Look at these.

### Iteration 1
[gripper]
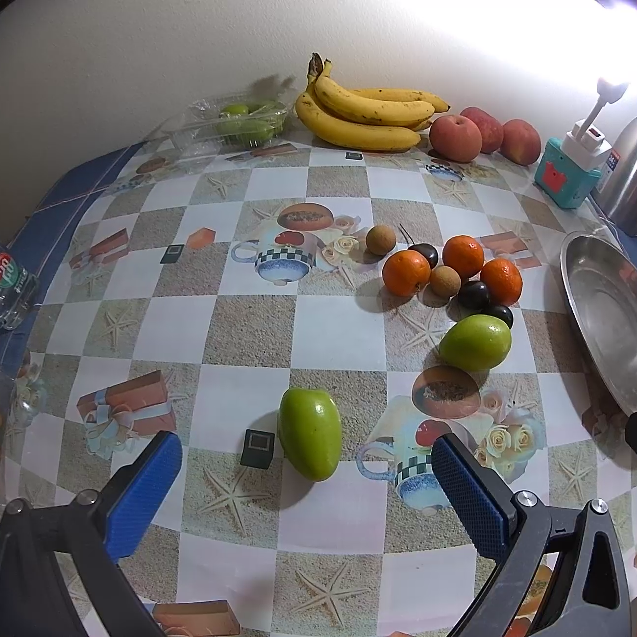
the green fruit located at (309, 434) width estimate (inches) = 1.4

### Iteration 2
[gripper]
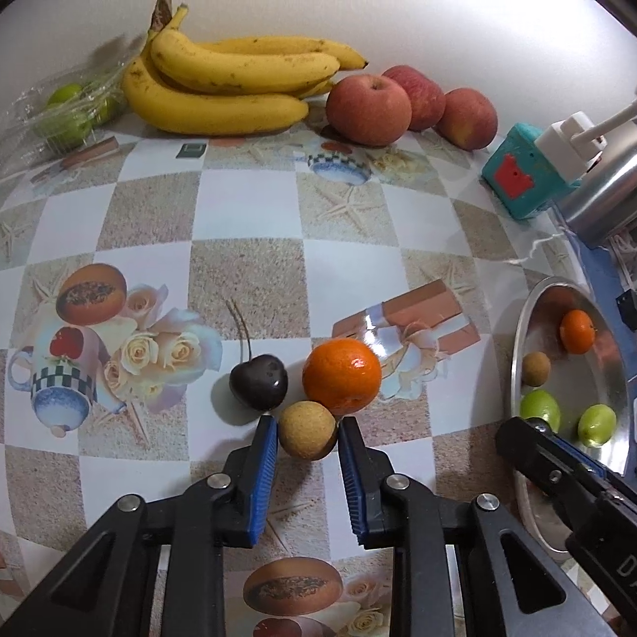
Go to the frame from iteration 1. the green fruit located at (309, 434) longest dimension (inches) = 2.1
